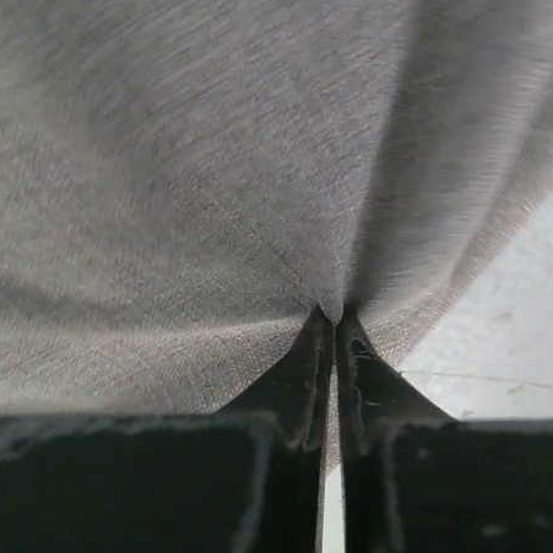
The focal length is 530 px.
To bring the tool in line with the cloth located at (161,153), nudge it left.
The forward distance from the fingertips along the gripper's axis to the cloth located at (161,153) is 1.2 cm.
